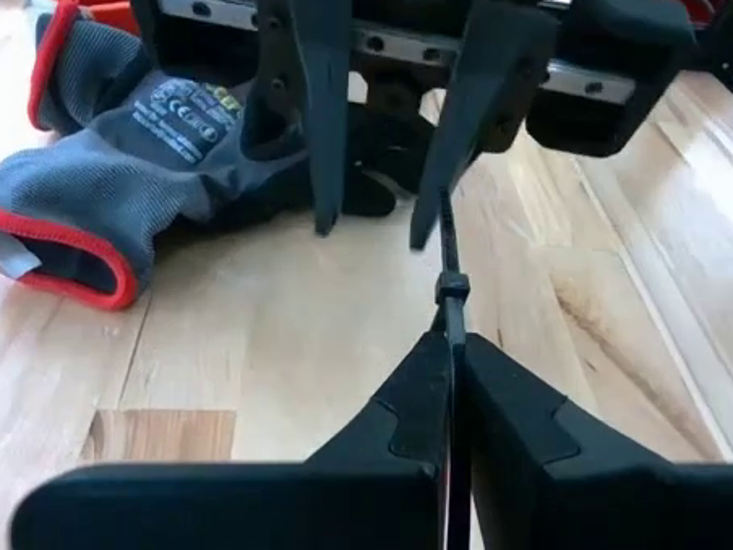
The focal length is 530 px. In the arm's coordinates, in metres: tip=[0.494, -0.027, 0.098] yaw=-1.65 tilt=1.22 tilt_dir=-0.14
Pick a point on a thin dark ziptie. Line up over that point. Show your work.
Thin dark ziptie: at (451, 299)
Going straight down, the gripper lands at: (392, 533)
Gap right in the image ≈ -0.001 m
Gap up in the image ≈ 0.006 m
Image right, in the arm's axes = (cos(yaw), sin(yaw)) = (cos(-1.65), sin(-1.65)) = (-0.079, -0.997)
Image up, in the arm's axes = (-sin(yaw), cos(yaw)) = (0.997, -0.079)
Move = gap right · image right + gap up · image up = -0.001 · (-0.079, -0.997) + 0.006 · (0.997, -0.079) = (0.006, 0.001) m
New position = tip + move = (0.494, -0.027) + (0.006, 0.001) = (0.500, -0.026) m
Length of the move = √(0.006² + 0.001²) = 0.006 m
Already lined up (within 0.02 m)? 0.006 < 0.02, so yes
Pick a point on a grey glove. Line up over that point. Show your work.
Grey glove: at (125, 137)
Going straight down, the gripper lands at: (392, 533)
Gap right in the image ≈ -0.131 m
Gap up in the image ≈ 0.145 m
Image right, in the arm's axes = (cos(yaw), sin(yaw)) = (cos(-1.65), sin(-1.65)) = (-0.079, -0.997)
Image up, in the arm's axes = (-sin(yaw), cos(yaw)) = (0.997, -0.079)
Move = gap right · image right + gap up · image up = -0.131 · (-0.079, -0.997) + 0.145 · (0.997, -0.079) = (0.155, 0.119) m
New position = tip + move = (0.494, -0.027) + (0.155, 0.119) = (0.649, 0.092) m
Length of the move = √(0.155² + 0.119²) = 0.195 m
Already lined up (within 0.02 m)? 0.195 ≥ 0.02, so no
